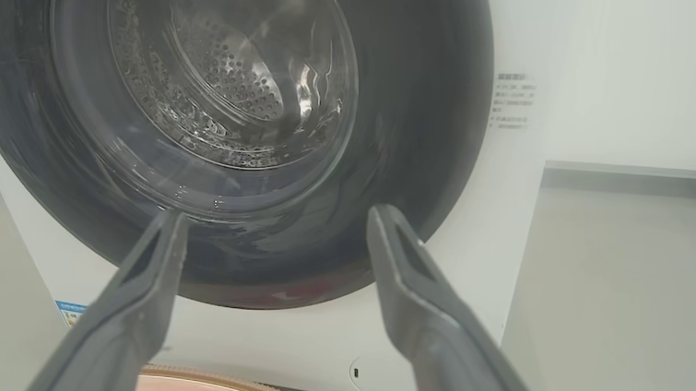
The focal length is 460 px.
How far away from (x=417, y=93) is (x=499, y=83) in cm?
6.0

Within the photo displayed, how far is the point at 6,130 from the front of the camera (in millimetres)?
369

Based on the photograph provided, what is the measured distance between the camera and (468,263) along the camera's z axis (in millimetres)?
419

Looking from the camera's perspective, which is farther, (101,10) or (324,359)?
(324,359)

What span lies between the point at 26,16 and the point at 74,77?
6.8 centimetres

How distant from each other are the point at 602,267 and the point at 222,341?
615 mm

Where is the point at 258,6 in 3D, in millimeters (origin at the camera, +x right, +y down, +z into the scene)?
(-79, -167, 388)

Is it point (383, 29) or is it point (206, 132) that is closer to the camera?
point (383, 29)

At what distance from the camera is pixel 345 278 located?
1.344 ft

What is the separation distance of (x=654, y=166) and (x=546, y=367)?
0.494 metres

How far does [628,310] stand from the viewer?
726 mm

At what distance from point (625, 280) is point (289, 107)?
0.624m

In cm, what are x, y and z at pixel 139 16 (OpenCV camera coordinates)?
(-19.1, -16.6, 38.6)

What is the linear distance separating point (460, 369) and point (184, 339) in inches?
22.40

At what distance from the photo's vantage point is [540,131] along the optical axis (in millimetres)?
346

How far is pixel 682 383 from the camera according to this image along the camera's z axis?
0.625 m

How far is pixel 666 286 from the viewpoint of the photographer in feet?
2.465

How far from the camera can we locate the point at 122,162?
0.437 meters

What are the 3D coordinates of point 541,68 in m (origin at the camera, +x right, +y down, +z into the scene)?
(0.127, -0.085, 0.322)

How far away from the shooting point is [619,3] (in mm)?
772

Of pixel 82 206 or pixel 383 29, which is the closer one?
pixel 383 29
